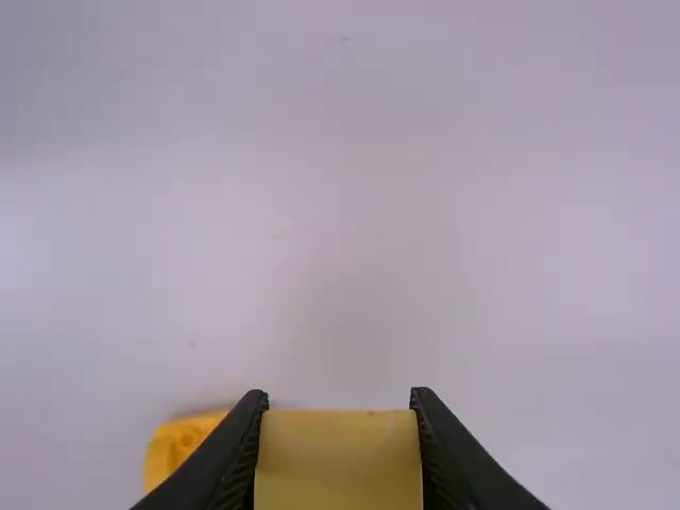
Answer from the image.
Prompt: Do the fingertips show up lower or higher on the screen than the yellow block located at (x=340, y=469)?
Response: higher

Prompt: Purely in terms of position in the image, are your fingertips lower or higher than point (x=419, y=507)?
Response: higher

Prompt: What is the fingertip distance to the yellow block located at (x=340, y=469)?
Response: 1.9 centimeters

